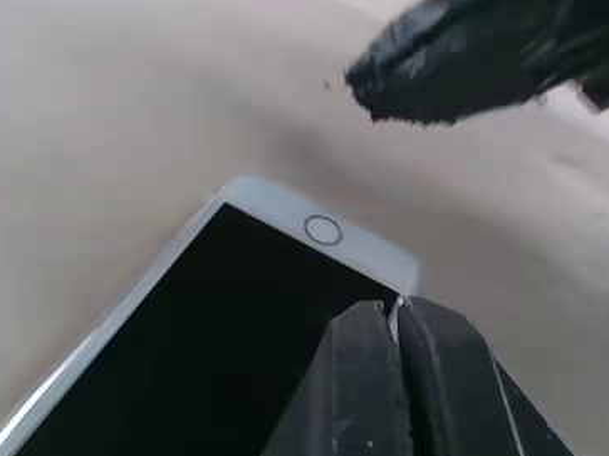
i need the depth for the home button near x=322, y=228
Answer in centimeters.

17.1

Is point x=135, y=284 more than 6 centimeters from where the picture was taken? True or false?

True

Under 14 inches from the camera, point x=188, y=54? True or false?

True

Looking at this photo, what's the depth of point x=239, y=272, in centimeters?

14.8

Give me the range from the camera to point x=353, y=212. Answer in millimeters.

182

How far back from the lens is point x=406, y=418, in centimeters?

6.5

